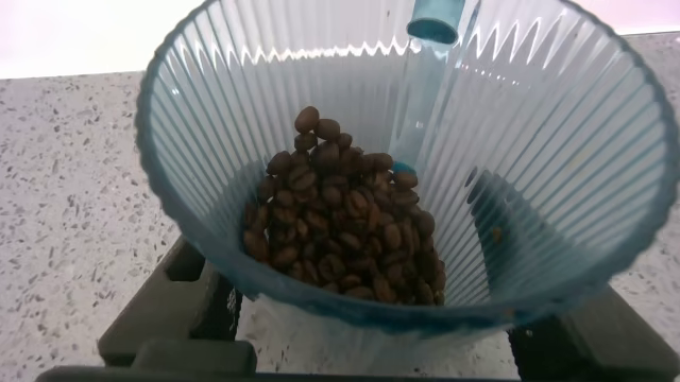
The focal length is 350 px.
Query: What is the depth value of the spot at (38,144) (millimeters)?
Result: 180 millimeters
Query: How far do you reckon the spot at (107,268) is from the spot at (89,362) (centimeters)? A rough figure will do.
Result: 4 centimeters
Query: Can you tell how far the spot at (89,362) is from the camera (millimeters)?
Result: 142 millimeters
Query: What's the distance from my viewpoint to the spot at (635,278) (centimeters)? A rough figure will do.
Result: 17 centimeters
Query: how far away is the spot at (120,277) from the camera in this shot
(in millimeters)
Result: 156 millimeters
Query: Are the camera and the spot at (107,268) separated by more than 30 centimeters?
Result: nope
